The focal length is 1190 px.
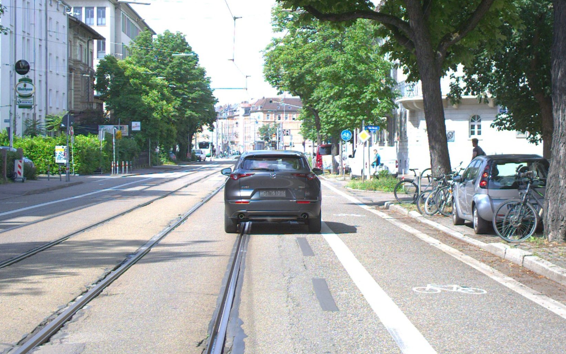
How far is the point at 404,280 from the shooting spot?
1448 centimetres

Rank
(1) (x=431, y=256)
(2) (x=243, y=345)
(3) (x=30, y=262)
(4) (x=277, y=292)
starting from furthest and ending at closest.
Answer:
1. (1) (x=431, y=256)
2. (3) (x=30, y=262)
3. (4) (x=277, y=292)
4. (2) (x=243, y=345)

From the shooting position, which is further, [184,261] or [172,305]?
[184,261]

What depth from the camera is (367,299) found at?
12320 millimetres

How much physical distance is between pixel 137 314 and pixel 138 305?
0.65m

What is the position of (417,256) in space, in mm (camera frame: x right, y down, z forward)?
(2039, 1190, 17956)

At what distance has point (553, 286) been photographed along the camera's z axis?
560 inches

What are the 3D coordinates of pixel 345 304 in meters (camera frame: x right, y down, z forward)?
(0.63, 1.28, 11.98)

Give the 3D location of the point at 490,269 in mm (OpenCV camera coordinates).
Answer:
(2817, 1242, 16090)

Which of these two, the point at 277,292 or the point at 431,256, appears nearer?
the point at 277,292

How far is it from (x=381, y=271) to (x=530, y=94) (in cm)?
3155

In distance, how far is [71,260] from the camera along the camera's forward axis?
16.4 meters

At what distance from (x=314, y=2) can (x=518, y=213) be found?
13.9m

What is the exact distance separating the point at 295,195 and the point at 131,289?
7.96 meters

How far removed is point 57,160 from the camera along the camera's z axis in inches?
2883

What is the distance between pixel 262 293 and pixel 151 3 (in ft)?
159

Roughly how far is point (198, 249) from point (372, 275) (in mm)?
4514

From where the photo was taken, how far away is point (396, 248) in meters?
19.4

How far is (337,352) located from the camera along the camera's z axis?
29.8ft

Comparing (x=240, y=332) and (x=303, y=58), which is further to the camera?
(x=303, y=58)

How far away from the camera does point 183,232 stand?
2227 centimetres

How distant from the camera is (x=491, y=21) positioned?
29372 millimetres

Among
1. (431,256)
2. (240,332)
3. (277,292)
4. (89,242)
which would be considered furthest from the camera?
(89,242)
